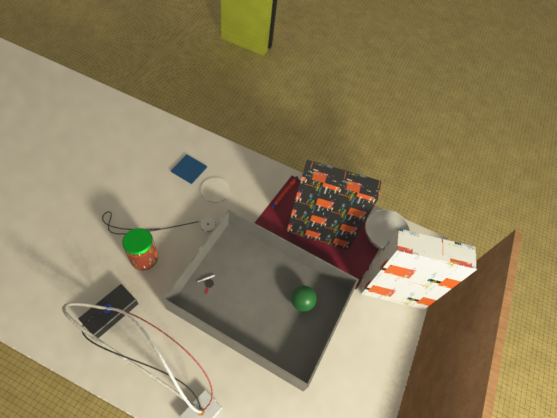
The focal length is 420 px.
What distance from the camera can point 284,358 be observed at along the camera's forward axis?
1.047 meters

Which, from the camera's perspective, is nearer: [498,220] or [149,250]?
[149,250]

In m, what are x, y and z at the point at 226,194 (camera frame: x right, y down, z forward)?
(-0.157, -0.043, 1.272)

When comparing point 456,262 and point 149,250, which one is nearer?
point 456,262

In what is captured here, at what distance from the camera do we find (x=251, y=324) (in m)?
1.080

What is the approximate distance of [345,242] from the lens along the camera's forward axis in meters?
1.191

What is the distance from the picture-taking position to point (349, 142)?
92.18 inches

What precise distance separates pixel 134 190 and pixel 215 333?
0.508m

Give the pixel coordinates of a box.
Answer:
(418, 269)

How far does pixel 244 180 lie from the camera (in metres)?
1.310

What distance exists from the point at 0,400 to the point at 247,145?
1.518 m

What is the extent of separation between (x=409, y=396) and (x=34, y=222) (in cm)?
125.2

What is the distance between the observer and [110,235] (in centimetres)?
116.6

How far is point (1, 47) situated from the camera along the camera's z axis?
148.5cm

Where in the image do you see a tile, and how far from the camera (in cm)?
[189, 168], 130.1 cm

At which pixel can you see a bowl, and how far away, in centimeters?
[383, 226], 127.5 centimeters

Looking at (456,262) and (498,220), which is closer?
(456,262)

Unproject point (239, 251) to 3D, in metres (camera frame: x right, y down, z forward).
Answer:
(-0.110, 0.120, 1.181)

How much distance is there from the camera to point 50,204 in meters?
1.195

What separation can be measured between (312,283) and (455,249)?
39.1cm
